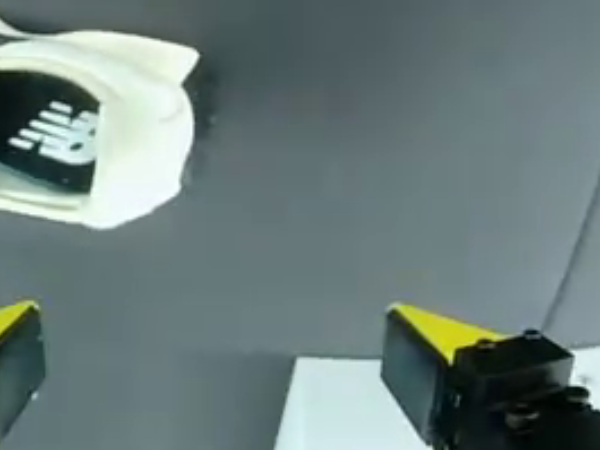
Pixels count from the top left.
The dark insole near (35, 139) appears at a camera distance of 0.218 metres.
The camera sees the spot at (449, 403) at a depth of 0.087 metres.
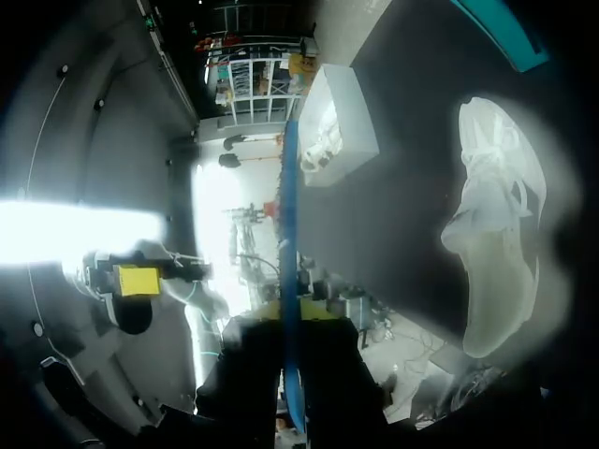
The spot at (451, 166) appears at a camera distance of 0.226 metres.
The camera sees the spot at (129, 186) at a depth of 2.483 metres.
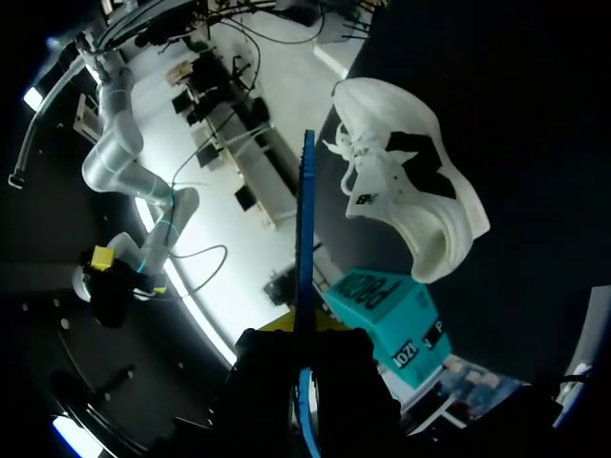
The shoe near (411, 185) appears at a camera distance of 0.180 metres.
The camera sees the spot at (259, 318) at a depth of 3.049 metres.
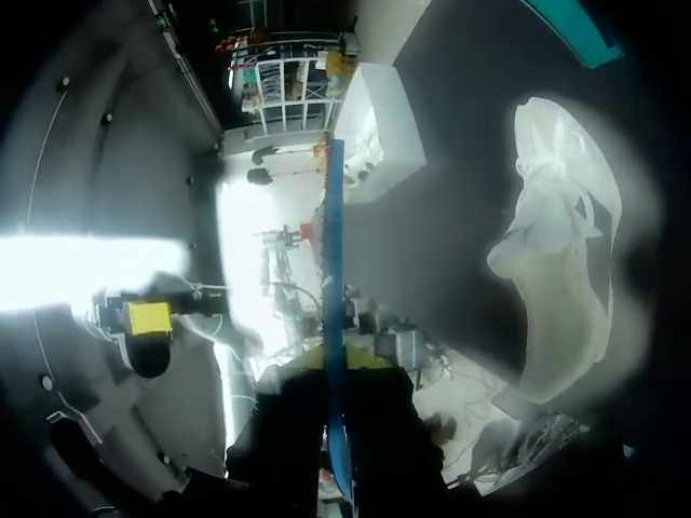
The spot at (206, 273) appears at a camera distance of 4.409 metres.
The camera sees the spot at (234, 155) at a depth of 4.488 metres.
